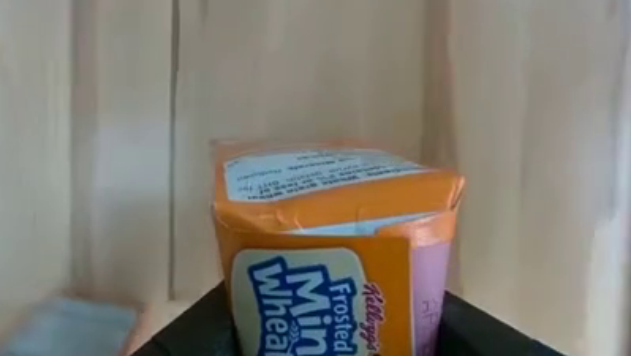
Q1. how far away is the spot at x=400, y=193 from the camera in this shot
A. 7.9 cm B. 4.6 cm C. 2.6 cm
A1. A

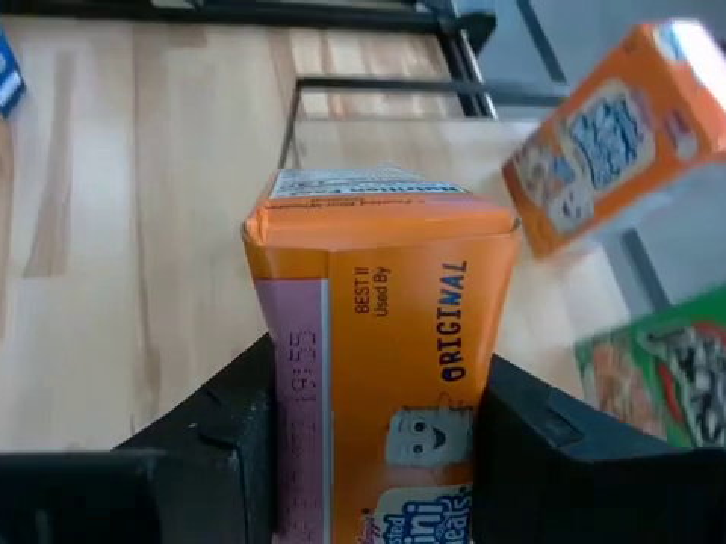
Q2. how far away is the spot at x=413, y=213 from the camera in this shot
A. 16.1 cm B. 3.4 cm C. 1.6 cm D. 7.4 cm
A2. D

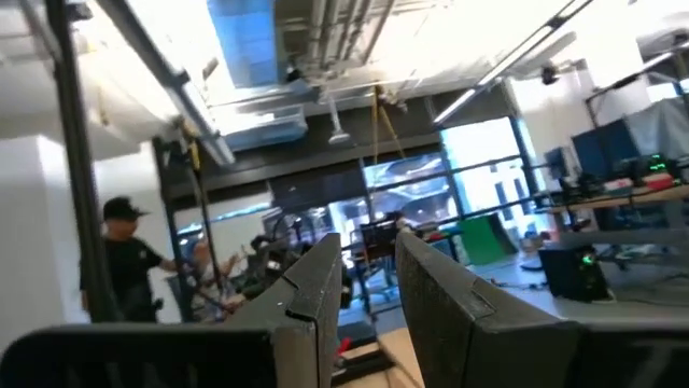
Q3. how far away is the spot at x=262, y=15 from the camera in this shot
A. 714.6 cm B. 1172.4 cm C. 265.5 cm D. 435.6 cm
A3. C

